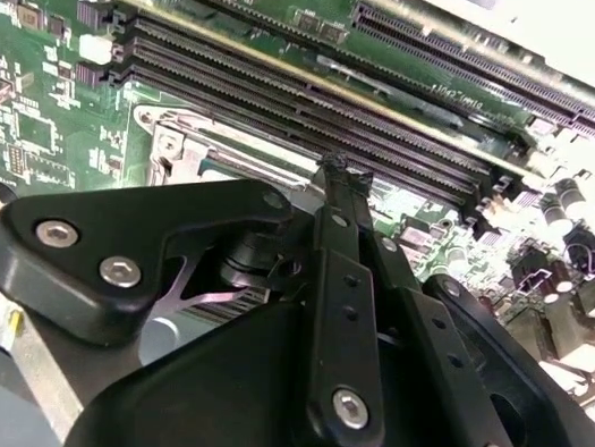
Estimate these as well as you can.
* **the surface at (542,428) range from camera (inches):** 3.4
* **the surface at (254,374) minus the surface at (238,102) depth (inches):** -3.6
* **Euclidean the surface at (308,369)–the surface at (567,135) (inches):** 5.1
